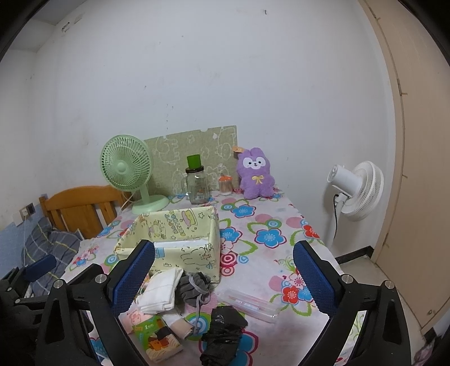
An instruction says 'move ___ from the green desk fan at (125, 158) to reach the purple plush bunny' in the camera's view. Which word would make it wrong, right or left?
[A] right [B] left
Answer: B
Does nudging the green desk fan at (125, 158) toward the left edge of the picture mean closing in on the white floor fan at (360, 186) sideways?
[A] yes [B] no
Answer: B
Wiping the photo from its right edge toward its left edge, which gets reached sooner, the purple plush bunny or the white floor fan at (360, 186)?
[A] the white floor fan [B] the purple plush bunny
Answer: A
